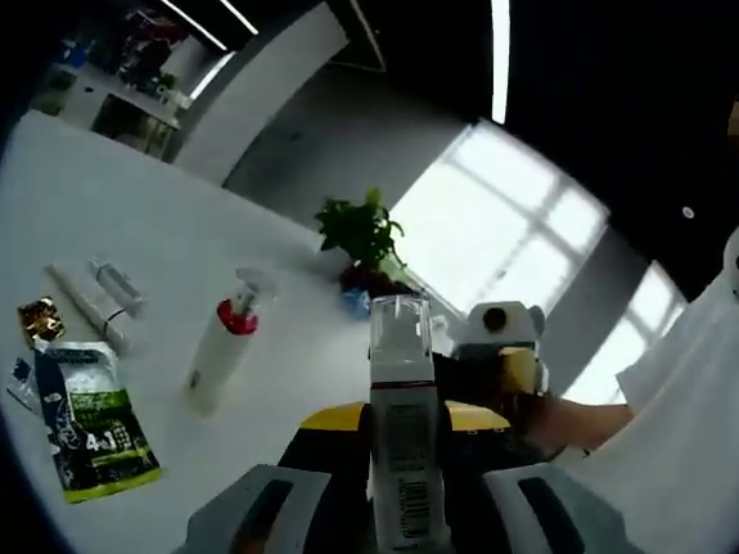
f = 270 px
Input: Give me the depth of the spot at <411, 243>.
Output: 8.1 feet
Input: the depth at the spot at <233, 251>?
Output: 2.1 feet
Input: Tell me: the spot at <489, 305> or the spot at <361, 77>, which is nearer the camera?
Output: The spot at <489, 305>
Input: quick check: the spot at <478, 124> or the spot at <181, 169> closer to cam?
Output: The spot at <181, 169>
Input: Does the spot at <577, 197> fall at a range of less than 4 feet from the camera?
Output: No
